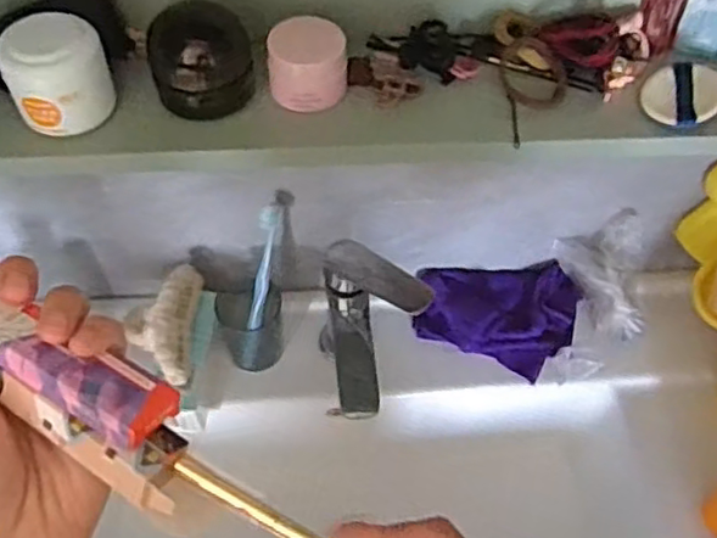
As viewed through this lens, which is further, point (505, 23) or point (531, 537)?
point (531, 537)

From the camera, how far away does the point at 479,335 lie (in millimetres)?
767

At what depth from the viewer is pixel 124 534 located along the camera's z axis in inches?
29.66

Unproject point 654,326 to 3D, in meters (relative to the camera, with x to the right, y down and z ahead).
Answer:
(0.323, 0.063, 0.834)

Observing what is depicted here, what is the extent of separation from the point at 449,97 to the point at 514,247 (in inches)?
11.81

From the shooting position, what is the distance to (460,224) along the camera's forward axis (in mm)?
759

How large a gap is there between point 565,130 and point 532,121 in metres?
0.023

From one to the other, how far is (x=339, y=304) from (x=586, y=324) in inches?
10.28

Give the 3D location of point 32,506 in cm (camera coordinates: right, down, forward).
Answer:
(-12.9, 9.4, 30.9)

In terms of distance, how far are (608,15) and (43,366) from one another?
438 millimetres

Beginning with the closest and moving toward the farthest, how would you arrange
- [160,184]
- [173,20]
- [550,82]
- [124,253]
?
[173,20] < [550,82] < [160,184] < [124,253]

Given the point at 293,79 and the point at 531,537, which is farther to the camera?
the point at 531,537

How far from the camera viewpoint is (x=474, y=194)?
2.396ft

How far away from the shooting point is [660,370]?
2.722ft

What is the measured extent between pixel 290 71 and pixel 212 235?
11.52 inches

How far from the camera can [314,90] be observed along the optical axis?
0.498 meters

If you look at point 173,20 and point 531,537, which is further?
point 531,537

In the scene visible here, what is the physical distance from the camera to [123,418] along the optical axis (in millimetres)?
297

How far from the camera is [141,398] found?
1.010ft

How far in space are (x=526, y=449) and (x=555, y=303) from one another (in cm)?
16.2

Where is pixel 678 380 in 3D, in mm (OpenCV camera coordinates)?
(342, 119, 816)

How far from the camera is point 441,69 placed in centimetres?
52.8

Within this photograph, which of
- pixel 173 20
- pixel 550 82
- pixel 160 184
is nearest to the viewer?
pixel 173 20
